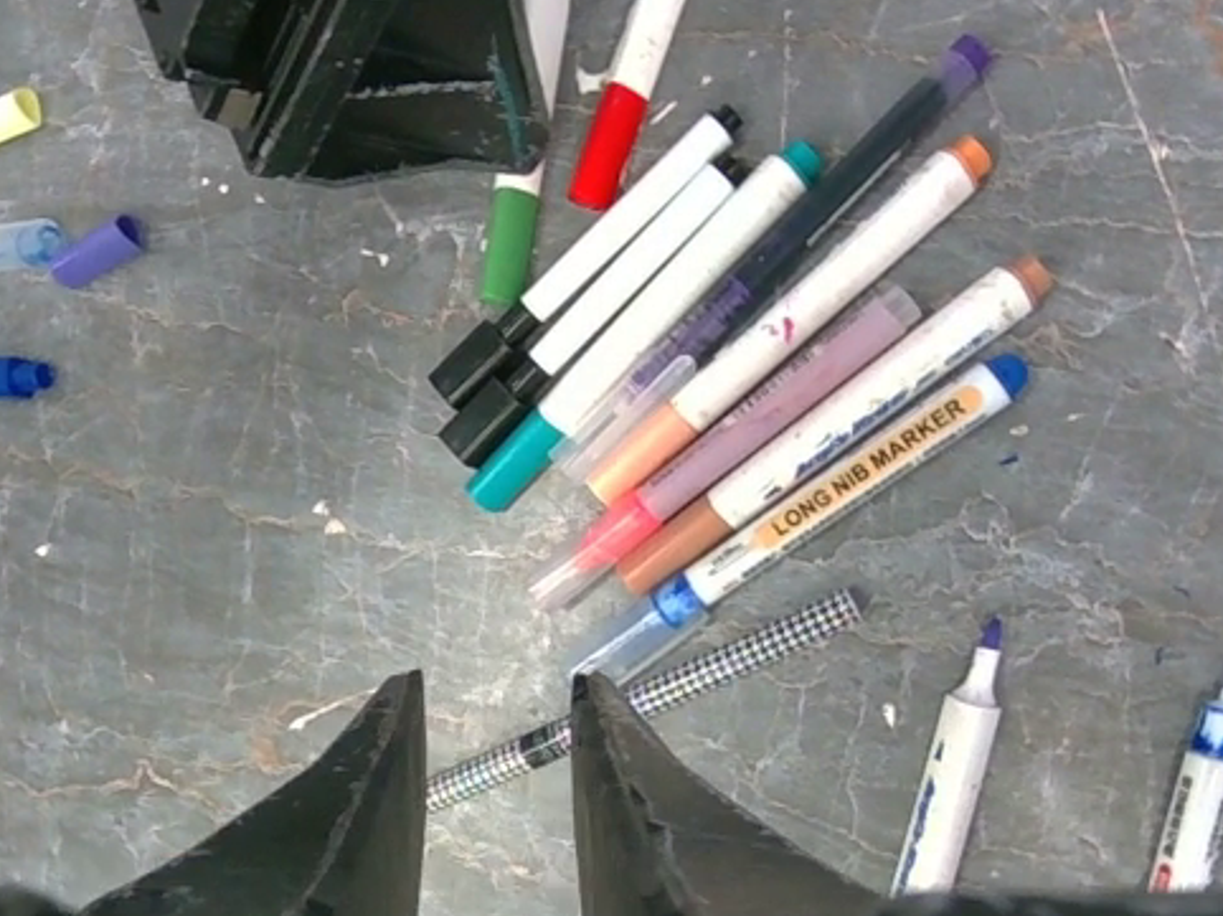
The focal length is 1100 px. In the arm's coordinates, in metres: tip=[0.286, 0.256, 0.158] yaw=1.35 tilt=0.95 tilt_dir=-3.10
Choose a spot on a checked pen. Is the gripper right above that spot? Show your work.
Checked pen: at (709, 666)
Going straight down, the gripper lands at: (696, 641)
Gap right in the image: about 0.003 m
Gap up in the image: about -0.006 m
Image right, in the arm's axes = (cos(yaw), sin(yaw)) = (cos(1.35), sin(1.35)) = (0.219, 0.976)
Image up, in the arm's axes = (-sin(yaw), cos(yaw)) = (-0.976, 0.219)
Move = gap right * image right + gap up * image up = 0.003 * (0.219, 0.976) + (-0.006) * (-0.976, 0.219) = (0.007, 0.002) m
Target = tip + move = (0.286, 0.256) + (0.007, 0.002) = (0.293, 0.258) m
Distance to move = sqrt(0.007^2 + 0.002^2) = 0.007 m
Lined up (within 0.02 m)? 0.007 < 0.02, so yes
